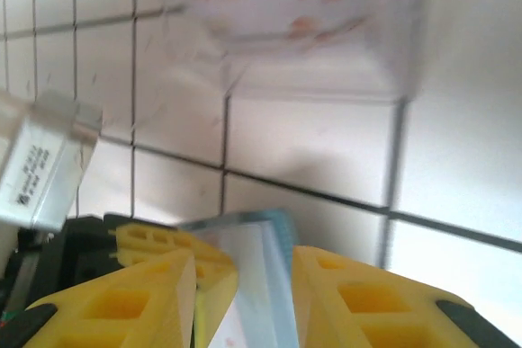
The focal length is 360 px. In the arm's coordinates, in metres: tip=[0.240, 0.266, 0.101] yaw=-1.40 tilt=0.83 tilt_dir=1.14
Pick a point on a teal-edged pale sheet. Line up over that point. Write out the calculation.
Teal-edged pale sheet: at (262, 268)
Going straight down, the gripper lands at: (375, 204)
Offset right in the picture ≈ -0.049 m
Offset up in the picture ≈ -0.035 m
Picture right, in the arm's axes = (cos(yaw), sin(yaw)) = (cos(-1.40), sin(-1.40)) = (0.170, -0.985)
Picture up, in the arm's axes = (-sin(yaw), cos(yaw)) = (0.985, 0.170)
Move = offset right × picture right + offset up × picture up = -0.049 × (0.170, -0.985) + (-0.035) × (0.985, 0.170) = (-0.043, 0.042) m
Goal = tip + move = (0.240, 0.266) + (-0.043, 0.042) = (0.197, 0.308) m
Distance to move = √((-0.043)² + 0.042²) = 0.060 m
Lined up before the move (within 0.02 m)? 0.060 ≥ 0.02, so no
